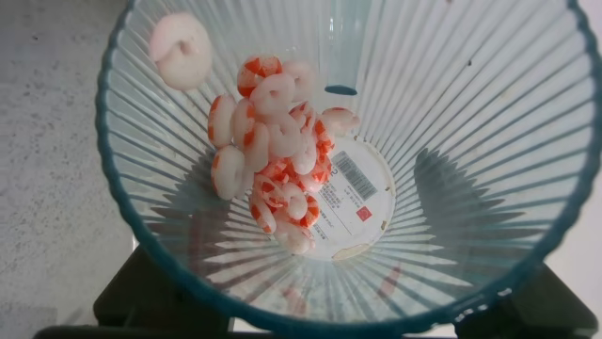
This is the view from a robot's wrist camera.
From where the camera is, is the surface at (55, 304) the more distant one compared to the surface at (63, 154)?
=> yes
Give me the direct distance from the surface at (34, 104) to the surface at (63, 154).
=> 6.4 cm
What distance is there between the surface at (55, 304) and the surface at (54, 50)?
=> 35.6 cm
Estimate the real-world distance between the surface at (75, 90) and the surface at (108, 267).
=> 37.0 cm
